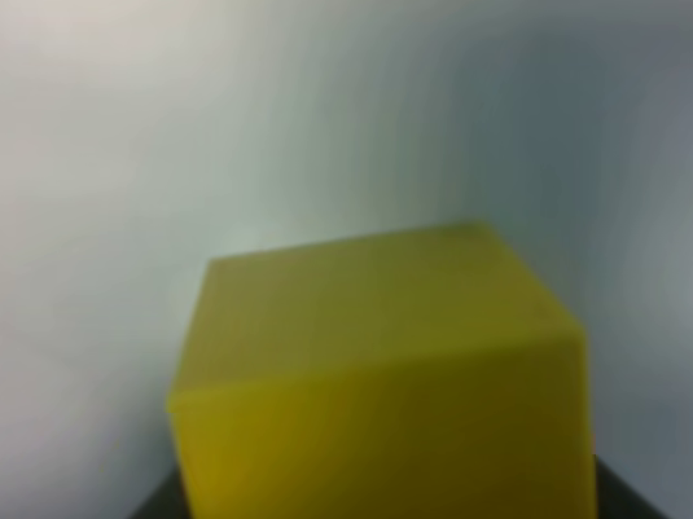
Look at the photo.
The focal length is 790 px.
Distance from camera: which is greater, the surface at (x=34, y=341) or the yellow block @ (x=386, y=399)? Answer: surface at (x=34, y=341)
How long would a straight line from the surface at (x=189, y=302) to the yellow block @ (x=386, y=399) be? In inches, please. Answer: 1.8
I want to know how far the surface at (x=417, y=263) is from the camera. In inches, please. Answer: 3.9
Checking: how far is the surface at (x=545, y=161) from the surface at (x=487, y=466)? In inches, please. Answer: 2.0
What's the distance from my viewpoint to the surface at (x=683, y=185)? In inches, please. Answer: 4.6
